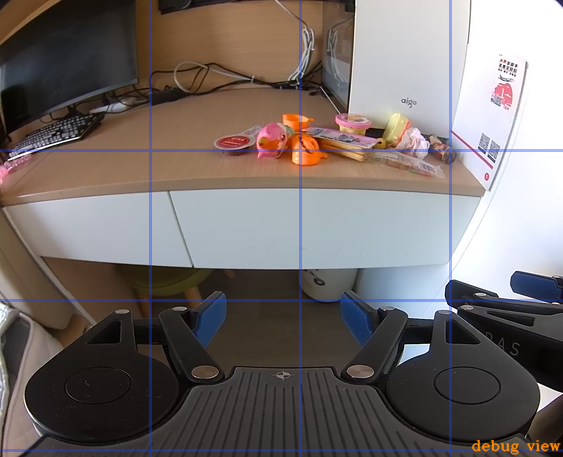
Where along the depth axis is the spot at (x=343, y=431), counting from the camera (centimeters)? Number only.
4.1
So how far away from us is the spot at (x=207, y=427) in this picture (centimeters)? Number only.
4.2
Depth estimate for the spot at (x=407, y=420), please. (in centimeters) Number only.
4.2
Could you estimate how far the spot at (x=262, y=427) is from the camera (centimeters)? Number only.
4.3
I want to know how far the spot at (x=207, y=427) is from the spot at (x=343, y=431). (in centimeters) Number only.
2.8
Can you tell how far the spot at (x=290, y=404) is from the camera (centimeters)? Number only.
5.0
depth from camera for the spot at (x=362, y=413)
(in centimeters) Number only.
4.6
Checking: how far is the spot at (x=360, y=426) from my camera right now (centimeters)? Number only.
4.2
